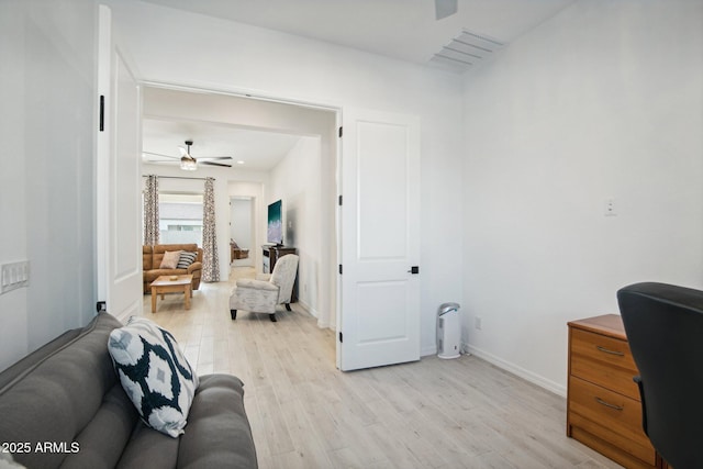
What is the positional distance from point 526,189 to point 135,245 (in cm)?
300

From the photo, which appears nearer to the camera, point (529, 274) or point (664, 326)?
point (664, 326)

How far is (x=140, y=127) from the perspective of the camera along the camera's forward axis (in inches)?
89.2

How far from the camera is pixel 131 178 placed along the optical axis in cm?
201

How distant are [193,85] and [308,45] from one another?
102 cm

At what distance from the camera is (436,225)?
3.44 m

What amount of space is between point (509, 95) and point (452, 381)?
8.36 feet

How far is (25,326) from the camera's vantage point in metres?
1.35

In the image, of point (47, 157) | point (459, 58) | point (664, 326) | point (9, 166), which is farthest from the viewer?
point (459, 58)

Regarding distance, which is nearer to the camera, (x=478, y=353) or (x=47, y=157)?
(x=47, y=157)

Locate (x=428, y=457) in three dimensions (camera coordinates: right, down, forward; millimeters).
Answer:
(420, 1209, 1805)

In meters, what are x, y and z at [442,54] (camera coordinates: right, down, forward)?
(0.85, -1.69, 3.12)

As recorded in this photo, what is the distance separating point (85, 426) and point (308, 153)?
485 centimetres

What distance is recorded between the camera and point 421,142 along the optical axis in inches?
133

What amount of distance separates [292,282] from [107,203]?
11.8ft

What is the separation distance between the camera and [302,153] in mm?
5715

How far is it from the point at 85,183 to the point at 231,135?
3.89 meters

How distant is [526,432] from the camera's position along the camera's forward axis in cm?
203

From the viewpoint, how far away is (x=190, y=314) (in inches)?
198

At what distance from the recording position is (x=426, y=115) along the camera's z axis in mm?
3393

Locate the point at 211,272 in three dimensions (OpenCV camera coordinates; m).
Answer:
(-3.44, 0.94, 8.18)

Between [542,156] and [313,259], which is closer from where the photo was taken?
[542,156]

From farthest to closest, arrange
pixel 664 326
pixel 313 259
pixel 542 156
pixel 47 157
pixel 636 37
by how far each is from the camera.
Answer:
pixel 313 259
pixel 542 156
pixel 636 37
pixel 47 157
pixel 664 326
